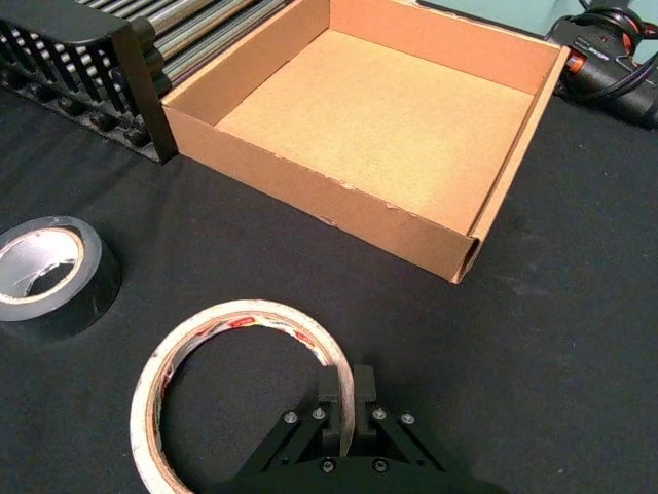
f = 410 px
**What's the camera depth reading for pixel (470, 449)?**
~17.0 centimeters

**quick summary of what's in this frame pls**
A black gripper holds a thin ring of tape over a black surface, with a grey tape roll, an open cardboard box, a set of metal rollers and a black device with a cable around it.

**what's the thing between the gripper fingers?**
A thin ring-shaped roll of tape is between the gripper fingers.

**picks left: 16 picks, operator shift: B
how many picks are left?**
There are 16 picks left.

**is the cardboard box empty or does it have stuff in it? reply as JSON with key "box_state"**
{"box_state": "empty"}

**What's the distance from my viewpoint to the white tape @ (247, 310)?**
~19.6 centimeters

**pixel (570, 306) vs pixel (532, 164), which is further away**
pixel (532, 164)

